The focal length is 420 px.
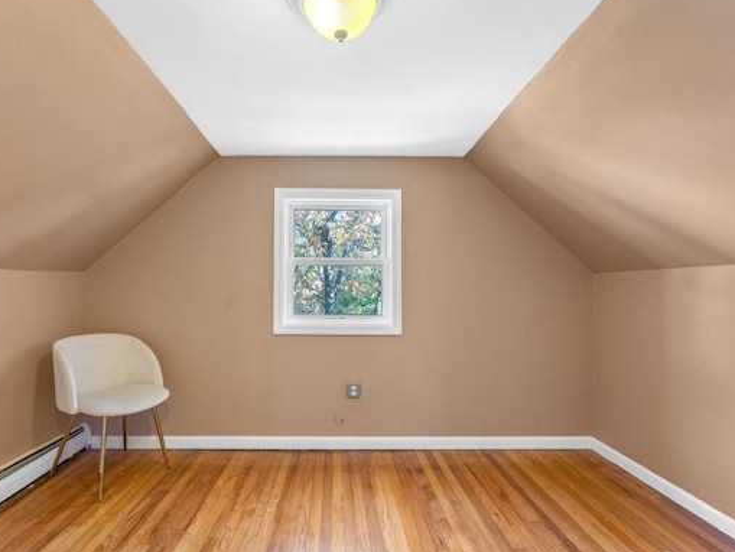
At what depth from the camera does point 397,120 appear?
244 cm

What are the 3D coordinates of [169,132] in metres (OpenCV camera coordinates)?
(-1.09, -0.79, 2.29)

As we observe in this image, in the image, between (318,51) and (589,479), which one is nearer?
(318,51)

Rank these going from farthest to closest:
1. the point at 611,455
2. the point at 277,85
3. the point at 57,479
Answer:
the point at 611,455
the point at 57,479
the point at 277,85

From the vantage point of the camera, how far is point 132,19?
1.48 meters

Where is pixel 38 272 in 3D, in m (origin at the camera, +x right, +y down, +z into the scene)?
(-2.05, -0.02, 2.52)

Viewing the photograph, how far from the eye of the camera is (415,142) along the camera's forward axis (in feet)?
9.13

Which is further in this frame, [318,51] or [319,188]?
[319,188]

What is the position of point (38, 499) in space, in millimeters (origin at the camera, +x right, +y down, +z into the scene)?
(-1808, 1226, 2182)

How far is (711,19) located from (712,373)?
1.76 meters

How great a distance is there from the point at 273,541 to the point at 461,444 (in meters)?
1.59

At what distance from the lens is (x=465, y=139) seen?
2.74 m

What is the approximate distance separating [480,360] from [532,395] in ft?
1.49

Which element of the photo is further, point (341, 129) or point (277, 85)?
point (341, 129)

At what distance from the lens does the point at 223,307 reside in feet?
9.78

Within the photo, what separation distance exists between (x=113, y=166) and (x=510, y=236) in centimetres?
258

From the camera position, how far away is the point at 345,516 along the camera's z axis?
2107 mm

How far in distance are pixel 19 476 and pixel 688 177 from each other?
11.8ft

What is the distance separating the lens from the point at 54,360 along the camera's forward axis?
92.3 inches

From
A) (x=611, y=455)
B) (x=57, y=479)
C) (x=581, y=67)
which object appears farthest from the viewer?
(x=611, y=455)

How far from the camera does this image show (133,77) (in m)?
1.76

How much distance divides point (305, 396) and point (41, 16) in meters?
2.47

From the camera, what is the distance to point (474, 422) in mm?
3052
